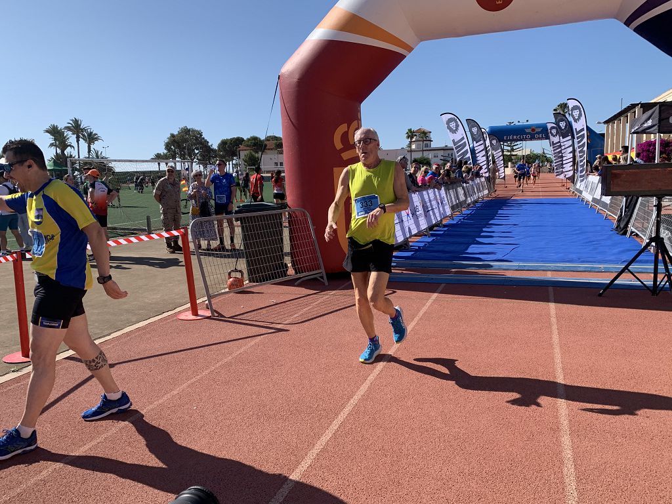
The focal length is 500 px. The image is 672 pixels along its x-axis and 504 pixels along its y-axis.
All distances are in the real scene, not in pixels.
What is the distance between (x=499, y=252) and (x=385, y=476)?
8.23 metres

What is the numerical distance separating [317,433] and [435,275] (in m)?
5.21

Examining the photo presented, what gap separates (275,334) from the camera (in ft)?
18.2

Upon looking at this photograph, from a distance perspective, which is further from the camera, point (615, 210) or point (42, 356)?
point (615, 210)

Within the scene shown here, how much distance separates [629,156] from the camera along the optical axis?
15.8m

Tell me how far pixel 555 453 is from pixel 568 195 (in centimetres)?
2660

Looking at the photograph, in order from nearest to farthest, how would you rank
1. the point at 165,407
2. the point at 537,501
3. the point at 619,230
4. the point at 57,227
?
the point at 537,501 < the point at 57,227 < the point at 165,407 < the point at 619,230

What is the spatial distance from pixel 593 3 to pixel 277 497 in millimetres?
7690

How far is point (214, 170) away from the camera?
13398 millimetres

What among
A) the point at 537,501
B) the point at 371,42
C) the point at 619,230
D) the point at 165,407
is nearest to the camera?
the point at 537,501

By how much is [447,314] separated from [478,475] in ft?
11.1

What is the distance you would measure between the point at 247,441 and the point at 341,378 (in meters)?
1.15

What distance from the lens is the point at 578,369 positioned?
4277 mm

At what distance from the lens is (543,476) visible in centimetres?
278

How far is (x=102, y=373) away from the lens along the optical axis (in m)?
3.62

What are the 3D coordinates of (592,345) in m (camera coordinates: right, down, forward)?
(2.50, 0.91, 4.81)

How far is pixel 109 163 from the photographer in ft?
50.0

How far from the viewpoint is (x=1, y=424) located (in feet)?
12.2

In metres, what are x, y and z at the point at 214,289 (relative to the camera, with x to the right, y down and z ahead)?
(-1.95, 0.60, 7.92)

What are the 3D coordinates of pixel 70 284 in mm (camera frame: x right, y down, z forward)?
(-1741, 213, 3248)

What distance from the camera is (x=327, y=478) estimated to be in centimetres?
285

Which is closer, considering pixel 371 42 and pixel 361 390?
pixel 361 390

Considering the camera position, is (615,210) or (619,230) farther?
(615,210)
